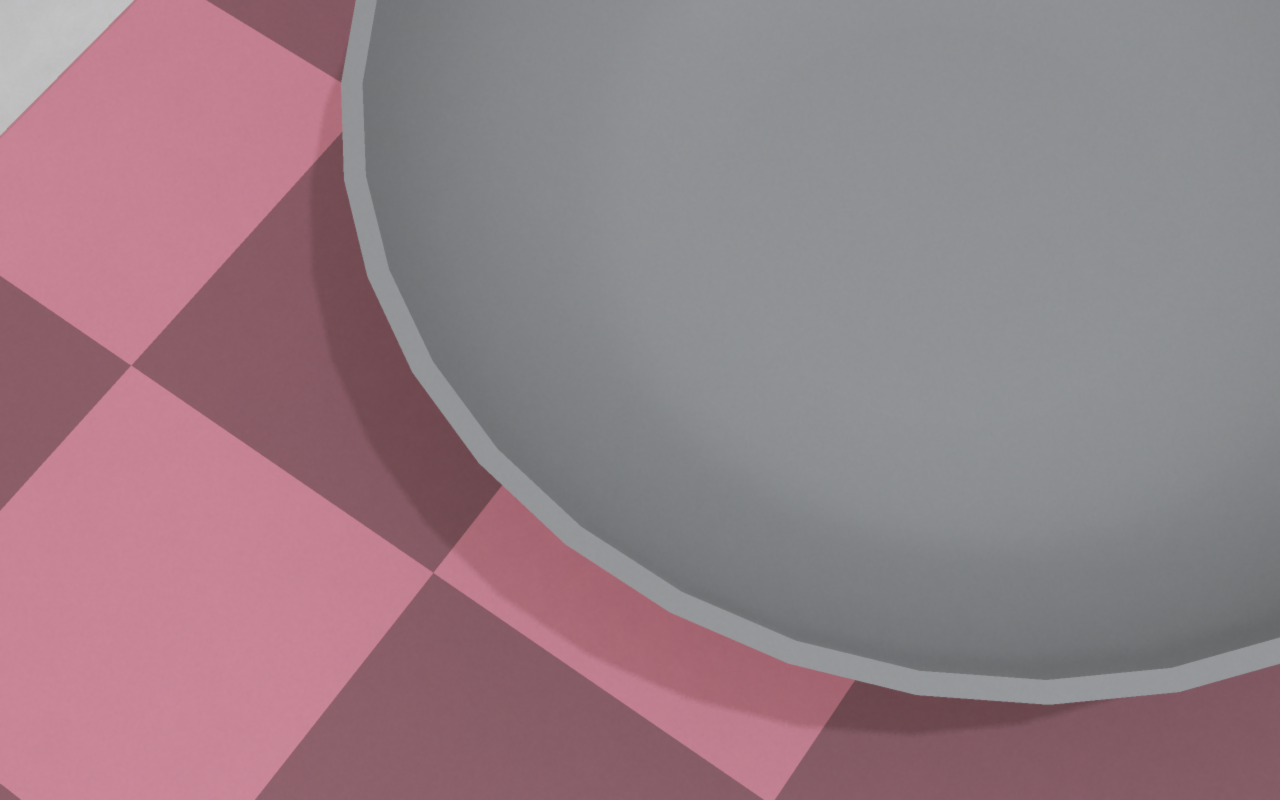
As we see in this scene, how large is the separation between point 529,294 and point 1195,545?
0.101m

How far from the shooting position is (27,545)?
0.889 feet

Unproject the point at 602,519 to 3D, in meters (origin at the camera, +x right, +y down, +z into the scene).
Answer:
(-0.005, 0.016, 0.239)

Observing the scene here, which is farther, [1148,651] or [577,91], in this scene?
[577,91]

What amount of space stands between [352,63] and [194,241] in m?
0.053

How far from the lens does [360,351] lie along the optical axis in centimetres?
28.4

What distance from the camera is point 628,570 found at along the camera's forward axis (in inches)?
8.78

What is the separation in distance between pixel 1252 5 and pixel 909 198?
65mm

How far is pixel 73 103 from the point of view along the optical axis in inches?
11.96

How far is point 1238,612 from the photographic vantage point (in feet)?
0.771

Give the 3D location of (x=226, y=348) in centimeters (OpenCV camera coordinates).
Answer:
(-6.5, -0.8, 28.4)

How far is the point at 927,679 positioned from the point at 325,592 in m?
0.095

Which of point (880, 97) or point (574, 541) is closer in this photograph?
point (574, 541)

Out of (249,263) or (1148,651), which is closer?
(1148,651)

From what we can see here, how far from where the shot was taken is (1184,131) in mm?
293

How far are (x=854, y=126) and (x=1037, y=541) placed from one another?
0.077 meters

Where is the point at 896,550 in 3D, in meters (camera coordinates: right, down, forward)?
(0.036, 0.021, 0.258)

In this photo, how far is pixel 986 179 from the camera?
290 mm

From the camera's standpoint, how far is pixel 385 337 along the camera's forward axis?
0.933 ft

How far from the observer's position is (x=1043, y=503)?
0.870 feet

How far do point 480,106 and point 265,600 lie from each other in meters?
0.081
